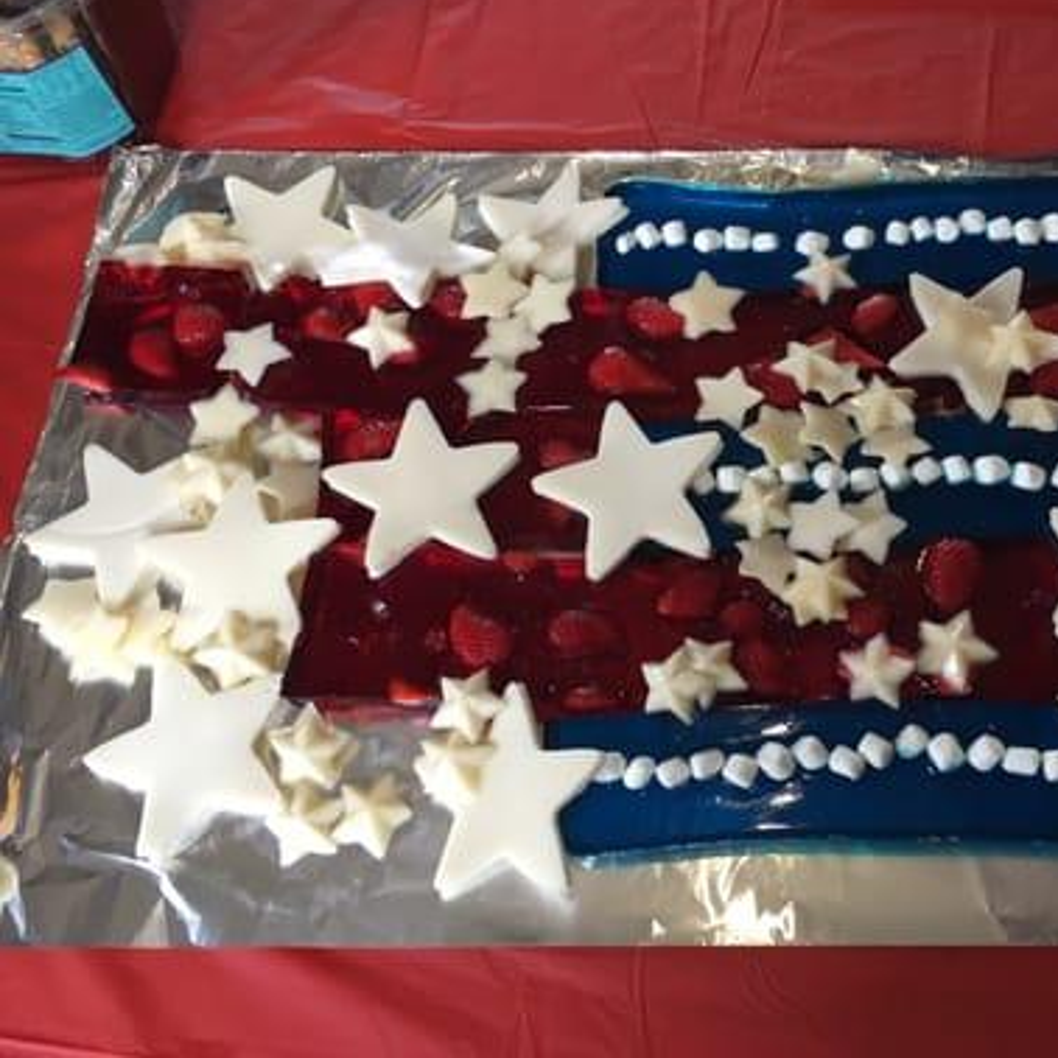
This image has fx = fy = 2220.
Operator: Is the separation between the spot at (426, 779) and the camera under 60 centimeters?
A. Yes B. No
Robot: B. No
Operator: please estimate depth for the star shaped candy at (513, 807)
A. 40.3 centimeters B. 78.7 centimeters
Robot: B. 78.7 centimeters
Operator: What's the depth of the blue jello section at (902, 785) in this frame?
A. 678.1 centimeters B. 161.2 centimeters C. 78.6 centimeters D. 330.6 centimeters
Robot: C. 78.6 centimeters
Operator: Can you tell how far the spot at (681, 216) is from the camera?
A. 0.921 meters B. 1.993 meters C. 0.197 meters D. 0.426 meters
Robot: A. 0.921 meters
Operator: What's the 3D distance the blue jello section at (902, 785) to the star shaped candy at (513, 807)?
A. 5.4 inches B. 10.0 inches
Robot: A. 5.4 inches
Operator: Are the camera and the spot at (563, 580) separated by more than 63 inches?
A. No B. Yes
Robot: A. No
